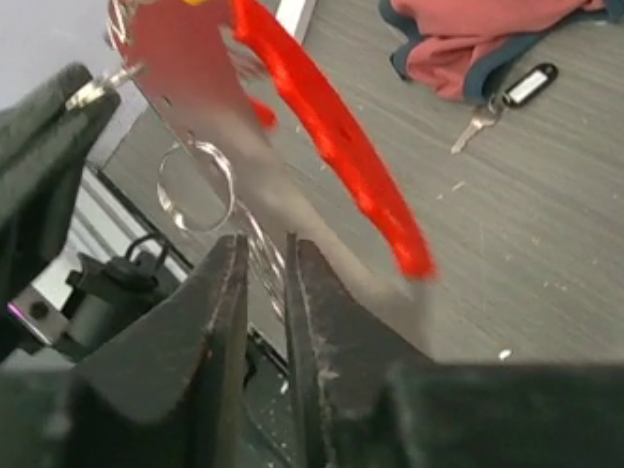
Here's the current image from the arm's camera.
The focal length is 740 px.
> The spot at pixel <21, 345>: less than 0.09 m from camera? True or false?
false
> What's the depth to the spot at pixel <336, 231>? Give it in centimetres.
64.1 cm
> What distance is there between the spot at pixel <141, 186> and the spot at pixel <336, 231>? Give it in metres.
0.274 m
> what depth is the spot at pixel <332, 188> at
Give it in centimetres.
65.8 cm
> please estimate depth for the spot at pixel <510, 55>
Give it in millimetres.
585 mm
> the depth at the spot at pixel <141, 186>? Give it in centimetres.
81.0 cm
